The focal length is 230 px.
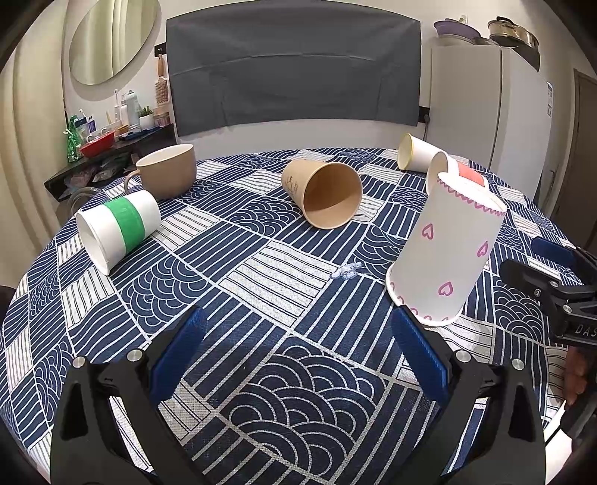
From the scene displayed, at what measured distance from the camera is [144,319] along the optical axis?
0.147m

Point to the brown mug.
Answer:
(168,172)

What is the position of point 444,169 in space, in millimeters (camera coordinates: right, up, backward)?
(207, 105, -264)

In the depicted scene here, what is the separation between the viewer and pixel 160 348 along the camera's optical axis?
7.0 cm

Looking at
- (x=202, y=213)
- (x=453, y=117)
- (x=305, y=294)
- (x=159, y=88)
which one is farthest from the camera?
(x=453, y=117)

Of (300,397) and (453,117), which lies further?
(453,117)

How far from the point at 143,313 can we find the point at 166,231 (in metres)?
0.123

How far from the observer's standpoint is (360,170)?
14.91 inches

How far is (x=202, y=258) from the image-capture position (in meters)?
0.205

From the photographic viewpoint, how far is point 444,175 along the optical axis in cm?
12.3

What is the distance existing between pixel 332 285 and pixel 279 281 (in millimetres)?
42

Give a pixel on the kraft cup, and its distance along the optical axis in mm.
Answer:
[324,194], 271 mm

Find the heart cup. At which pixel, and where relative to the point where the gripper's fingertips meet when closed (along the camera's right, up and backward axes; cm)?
(446, 254), offset (8.7, 2.9, 1.6)

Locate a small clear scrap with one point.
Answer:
(346, 270)

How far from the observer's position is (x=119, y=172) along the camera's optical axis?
690mm

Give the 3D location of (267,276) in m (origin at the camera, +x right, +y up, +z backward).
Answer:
(-0.025, -0.027, -0.188)

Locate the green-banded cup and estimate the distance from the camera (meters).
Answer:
[119, 227], 0.176 meters

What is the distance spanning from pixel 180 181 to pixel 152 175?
0.045 metres

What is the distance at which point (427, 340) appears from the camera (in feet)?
0.249

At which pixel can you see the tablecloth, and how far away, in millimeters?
[261, 269], 194 millimeters

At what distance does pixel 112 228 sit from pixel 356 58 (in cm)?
106.3

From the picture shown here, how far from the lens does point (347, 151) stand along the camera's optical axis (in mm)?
473

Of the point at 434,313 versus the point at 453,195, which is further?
the point at 434,313
